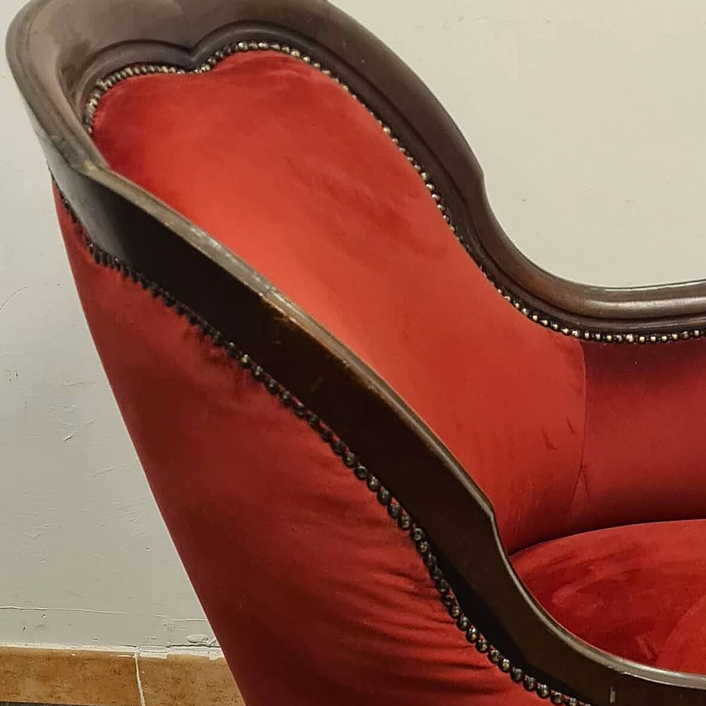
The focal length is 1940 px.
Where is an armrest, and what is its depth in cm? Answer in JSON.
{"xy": [685, 398], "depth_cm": 161.0}
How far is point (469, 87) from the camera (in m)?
1.699
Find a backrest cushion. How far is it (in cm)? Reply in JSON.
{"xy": [364, 259], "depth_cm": 139.6}
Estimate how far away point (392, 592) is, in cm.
115.8
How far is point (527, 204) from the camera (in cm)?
175.4
